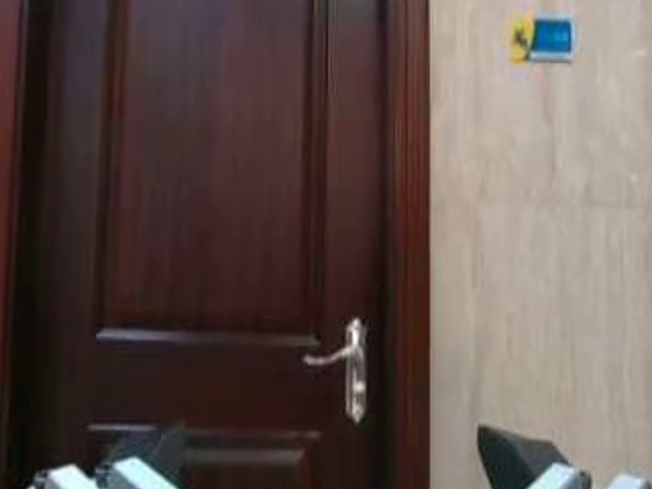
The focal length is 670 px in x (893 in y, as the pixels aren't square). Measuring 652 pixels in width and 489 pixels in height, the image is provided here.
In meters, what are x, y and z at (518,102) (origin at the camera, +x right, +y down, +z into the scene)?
(0.351, -0.195, 1.221)

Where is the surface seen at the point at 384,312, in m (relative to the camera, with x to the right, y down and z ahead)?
(0.107, 0.094, 1.239)

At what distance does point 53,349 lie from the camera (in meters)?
1.218

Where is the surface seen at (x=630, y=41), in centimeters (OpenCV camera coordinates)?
(56.9, -28.5, 125.3)

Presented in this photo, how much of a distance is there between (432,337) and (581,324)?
27.1 centimetres

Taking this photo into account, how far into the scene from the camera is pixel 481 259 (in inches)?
46.90

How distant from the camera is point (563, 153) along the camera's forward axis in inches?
48.16

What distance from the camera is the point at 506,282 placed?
46.95 inches

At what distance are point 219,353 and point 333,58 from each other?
47.9cm

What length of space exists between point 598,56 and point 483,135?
0.249 m

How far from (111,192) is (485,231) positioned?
698mm

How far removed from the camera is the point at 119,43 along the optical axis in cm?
126.7

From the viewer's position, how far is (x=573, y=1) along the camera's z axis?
1245 mm

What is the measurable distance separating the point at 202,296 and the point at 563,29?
0.768 meters

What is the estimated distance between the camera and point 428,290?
3.799ft

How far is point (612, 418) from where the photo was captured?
1.193 meters

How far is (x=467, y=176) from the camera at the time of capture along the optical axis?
120.2cm

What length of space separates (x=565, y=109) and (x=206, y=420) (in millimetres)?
789
